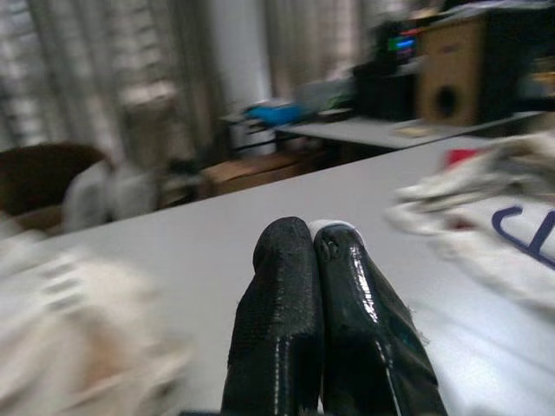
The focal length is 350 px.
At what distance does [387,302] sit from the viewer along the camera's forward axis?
2.62 inches

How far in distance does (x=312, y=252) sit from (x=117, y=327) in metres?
0.22

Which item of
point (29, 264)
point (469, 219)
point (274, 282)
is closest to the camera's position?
point (274, 282)

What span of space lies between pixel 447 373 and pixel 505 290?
0.13 m

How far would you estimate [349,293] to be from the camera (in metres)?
0.07

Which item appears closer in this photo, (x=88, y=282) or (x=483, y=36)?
(x=88, y=282)

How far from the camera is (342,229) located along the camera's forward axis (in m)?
0.09

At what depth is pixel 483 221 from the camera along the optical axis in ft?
1.56

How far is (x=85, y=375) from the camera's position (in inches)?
8.93

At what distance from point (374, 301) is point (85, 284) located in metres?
0.29

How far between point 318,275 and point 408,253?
0.42 meters

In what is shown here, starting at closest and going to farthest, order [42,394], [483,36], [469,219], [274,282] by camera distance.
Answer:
[274,282], [42,394], [469,219], [483,36]

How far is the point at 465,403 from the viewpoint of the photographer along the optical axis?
267 millimetres

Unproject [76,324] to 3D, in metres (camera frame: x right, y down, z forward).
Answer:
(-0.141, 0.079, 0.244)

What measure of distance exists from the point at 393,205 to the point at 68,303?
1.655ft

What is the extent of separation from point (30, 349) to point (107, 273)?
0.10 meters

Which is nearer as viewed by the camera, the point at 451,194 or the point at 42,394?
the point at 42,394

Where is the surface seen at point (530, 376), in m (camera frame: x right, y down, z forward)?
(0.195, 0.131, 0.282)

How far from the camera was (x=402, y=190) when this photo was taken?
24.65 inches

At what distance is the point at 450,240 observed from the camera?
468 millimetres

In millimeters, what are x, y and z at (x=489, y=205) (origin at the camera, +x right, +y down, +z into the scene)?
(290, -5, 498)

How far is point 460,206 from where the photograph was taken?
51.9 centimetres

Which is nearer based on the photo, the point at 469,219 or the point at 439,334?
the point at 439,334
